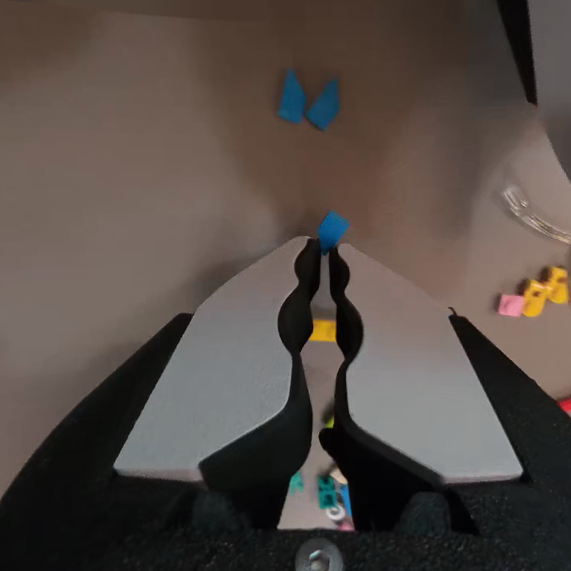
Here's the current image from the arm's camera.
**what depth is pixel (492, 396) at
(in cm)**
Close to 7.3 cm.

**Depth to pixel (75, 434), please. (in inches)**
The camera is 2.8 in from pixel (75, 434).

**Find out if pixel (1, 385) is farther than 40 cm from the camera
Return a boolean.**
False

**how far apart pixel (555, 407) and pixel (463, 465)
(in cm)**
Somewhere around 2.3 cm.

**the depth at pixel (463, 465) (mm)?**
It's about 62 mm away.

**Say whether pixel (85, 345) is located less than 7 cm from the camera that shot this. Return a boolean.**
False

